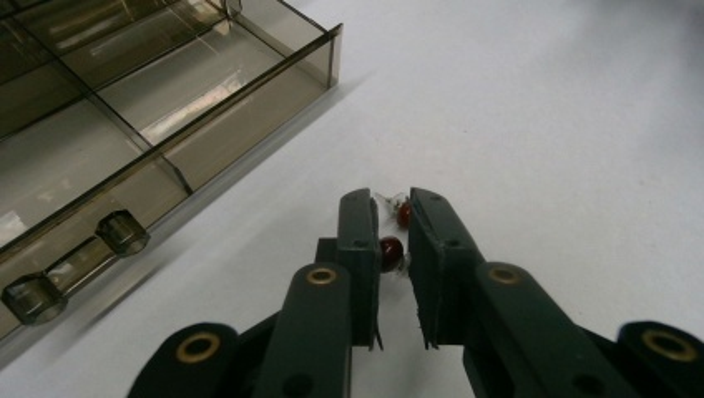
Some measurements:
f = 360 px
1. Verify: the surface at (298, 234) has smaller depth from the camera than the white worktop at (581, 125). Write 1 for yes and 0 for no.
1
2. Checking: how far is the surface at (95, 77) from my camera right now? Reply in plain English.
It's roughly 14.2 cm from the lens.
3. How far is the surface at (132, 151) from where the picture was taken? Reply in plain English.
It's 13.5 cm away.
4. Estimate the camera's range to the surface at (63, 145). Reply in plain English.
About 13.3 cm.
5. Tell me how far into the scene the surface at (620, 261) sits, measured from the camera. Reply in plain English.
Looks like 13.0 cm.
